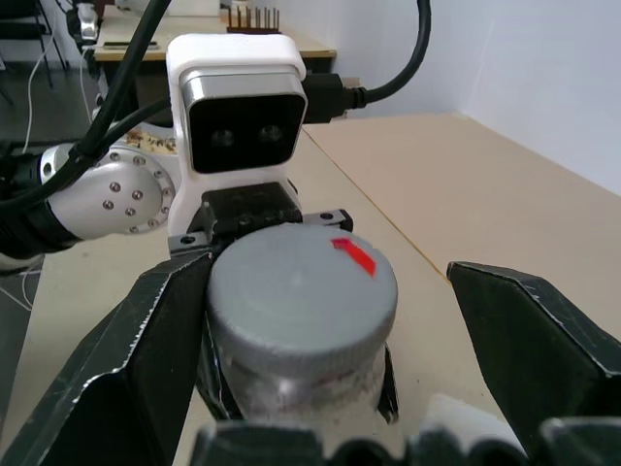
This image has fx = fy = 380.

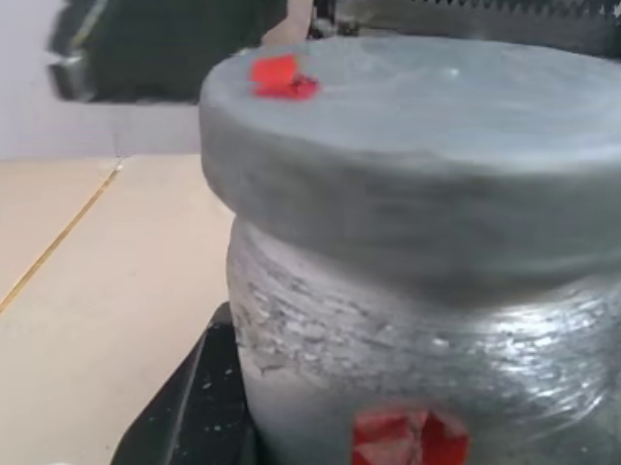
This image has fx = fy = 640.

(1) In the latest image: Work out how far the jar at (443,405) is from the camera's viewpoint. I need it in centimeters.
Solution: 5.3 cm
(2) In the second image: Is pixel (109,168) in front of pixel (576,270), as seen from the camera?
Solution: no
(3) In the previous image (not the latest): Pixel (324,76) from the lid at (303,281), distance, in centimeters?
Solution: 9.5 cm
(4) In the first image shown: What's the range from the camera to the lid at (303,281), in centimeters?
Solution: 9.5 cm
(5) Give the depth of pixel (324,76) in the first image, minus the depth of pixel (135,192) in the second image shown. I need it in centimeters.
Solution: -40.3 cm
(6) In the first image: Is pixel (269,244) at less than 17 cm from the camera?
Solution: yes
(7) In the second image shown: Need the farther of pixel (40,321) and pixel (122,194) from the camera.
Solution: pixel (122,194)
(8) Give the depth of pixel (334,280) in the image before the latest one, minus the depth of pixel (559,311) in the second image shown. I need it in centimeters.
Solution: 4.3 cm
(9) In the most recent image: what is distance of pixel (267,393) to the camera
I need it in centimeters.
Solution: 6.1 cm
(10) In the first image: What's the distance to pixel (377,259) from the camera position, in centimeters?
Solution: 10.5 cm
